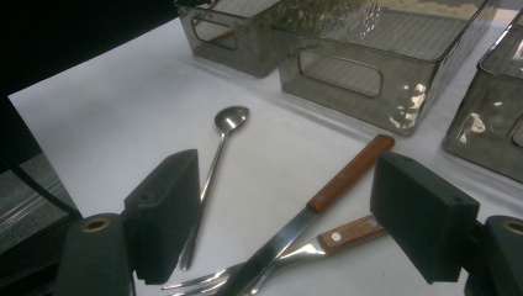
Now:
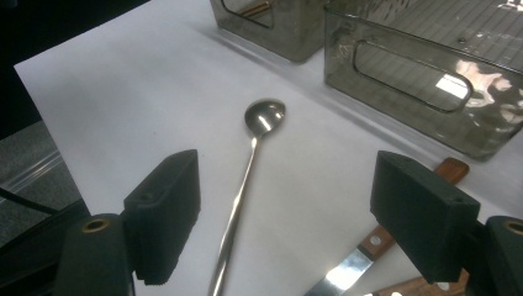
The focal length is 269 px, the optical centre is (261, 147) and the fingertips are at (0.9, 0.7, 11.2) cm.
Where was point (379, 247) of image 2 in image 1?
[322, 202]
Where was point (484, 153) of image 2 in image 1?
[405, 129]
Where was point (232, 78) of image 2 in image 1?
[204, 92]
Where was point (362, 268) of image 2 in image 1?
[309, 220]
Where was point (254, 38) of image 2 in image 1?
[224, 61]
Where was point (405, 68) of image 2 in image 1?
[341, 68]
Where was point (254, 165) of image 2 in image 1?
[221, 156]
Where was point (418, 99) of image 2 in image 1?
[351, 90]
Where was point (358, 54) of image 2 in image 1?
[303, 62]
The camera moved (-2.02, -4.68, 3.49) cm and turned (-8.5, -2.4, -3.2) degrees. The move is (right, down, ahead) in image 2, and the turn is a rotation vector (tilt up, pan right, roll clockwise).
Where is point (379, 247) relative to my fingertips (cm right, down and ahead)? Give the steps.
Same point in image 1: (322, 202)
Lens distortion: small
With the camera's turn undone = (322, 202) rotated by (8.5, 2.4, 3.2) degrees = (331, 165)
Shift in y = 165 - 247 = -82 px
Pixels from centre = 165 - 147 = 18 px
Depth = (focal length · move down - pixels from centre · move ahead) / shift = (269 · (-4.68) - 18 · 3.49) / (-82) = (-1258.92 - 62.82) / (-82) = -1321.74 / (-82) = 16.1 cm
Right of the camera = (x - centre x) · depth / focal length = (379 - 261) · 16.1 / 269 = 7.1 cm
Down from the camera = (y - centre y) · depth / focal length = (247 - 147) · 16.1 / 269 = 6.0 cm
Offset = (right, down, depth) - fingertips = (7.1, 6.0, 16.1) - (0.9, 0.7, 11.2) = (6.2, 5.3, 4.9) cm
Between the fingers? no
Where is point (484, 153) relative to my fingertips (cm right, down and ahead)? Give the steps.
Same point in image 1: (405, 129)
Lens distortion: small
With the camera's turn undone = (405, 129) rotated by (8.5, 2.4, 3.2) degrees = (425, 96)
Shift in x = 425 - 484 = -59 px
Pixels from centre = 425 - 261 = 164 px
Depth = (focal length · move right - pixels from centre · move ahead) / shift = (269 · (-2.02) - 164 · 3.49) / (-59) = (-543.38 - 572.36) / (-59) = -1115.74 / (-59) = 18.9 cm
Right of the camera ≈ 15.8 cm
Down from the camera ≈ 0.4 cm
Offset = (right, down, depth) - fingertips = (15.8, 0.4, 18.9) - (0.9, 0.7, 11.2) = (14.9, -0.3, 7.7) cm
Between the fingers? no
